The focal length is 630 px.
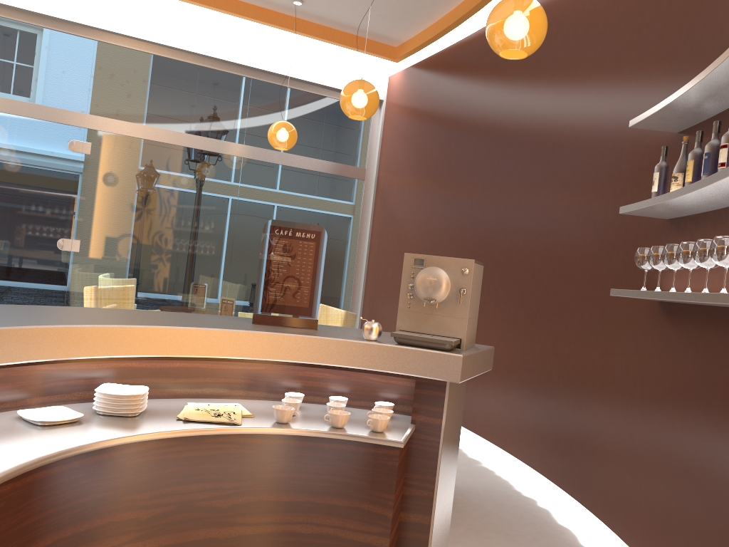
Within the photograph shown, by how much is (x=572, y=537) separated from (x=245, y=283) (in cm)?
465

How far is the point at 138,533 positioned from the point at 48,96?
18.6 ft

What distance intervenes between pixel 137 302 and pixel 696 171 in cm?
559

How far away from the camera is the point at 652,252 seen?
117 inches

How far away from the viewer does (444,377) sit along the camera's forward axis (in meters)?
2.21

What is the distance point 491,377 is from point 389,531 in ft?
10.9

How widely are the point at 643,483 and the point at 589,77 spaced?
2.68 meters

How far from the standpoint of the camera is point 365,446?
2.06 meters

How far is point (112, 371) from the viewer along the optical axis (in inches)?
83.6

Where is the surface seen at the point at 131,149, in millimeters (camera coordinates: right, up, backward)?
(-2442, 1294, -6614)

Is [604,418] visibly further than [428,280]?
Yes

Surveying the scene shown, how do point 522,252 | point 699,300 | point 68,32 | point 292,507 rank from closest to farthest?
point 292,507 < point 699,300 < point 522,252 < point 68,32

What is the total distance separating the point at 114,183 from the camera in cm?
656

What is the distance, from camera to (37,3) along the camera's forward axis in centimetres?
610

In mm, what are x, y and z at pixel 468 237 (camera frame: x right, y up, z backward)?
(964, 332, -5834)

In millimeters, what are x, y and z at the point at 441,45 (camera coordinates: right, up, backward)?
(831, 2447, -6791)

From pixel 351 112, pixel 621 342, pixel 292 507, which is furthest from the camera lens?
pixel 351 112

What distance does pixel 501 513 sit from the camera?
3819 mm

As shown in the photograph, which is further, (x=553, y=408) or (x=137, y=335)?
(x=553, y=408)

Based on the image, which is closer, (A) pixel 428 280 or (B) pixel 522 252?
(A) pixel 428 280

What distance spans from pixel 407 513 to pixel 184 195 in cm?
533

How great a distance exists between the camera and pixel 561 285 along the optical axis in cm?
440

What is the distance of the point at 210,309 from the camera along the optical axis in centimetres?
705
